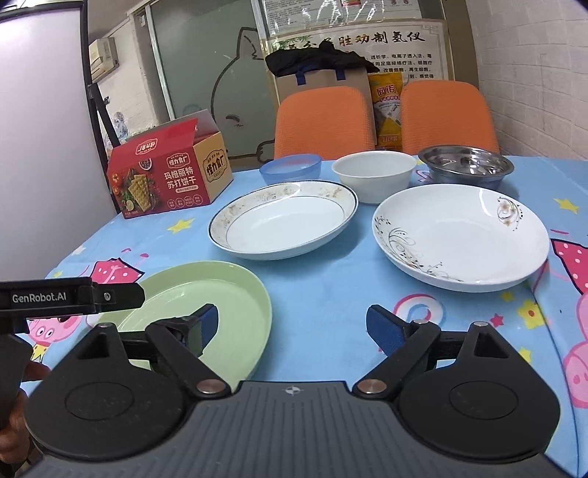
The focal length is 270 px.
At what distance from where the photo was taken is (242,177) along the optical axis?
1.763 ft

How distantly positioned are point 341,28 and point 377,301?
135.1 cm

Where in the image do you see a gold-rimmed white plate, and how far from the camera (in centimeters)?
[283, 224], 33.4 centimeters

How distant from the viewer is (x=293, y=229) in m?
0.318

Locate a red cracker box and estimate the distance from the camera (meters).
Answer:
(165, 177), 0.431 meters

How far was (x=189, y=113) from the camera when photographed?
1477 mm

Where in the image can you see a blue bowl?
(291,166)

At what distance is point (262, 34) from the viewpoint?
110.8 cm

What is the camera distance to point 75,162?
54.1 centimetres

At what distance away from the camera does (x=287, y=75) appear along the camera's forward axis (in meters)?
1.057

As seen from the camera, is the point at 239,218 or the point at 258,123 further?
the point at 258,123

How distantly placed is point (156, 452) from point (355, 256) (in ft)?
0.778

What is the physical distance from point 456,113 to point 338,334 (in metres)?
0.912

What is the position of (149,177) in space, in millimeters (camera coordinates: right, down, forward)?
(-262, -112, 436)

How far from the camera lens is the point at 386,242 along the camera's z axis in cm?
23.3

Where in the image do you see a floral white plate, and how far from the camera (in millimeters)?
(459, 235), 241 millimeters

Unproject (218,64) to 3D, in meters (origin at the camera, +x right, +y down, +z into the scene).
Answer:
(-0.432, -0.989, 1.277)

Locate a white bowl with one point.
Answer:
(372, 177)

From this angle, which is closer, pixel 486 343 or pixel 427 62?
pixel 486 343

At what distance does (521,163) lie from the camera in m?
0.367

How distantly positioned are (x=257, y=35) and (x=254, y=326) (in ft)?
4.873

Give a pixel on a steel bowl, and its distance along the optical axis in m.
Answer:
(465, 164), 0.336 m
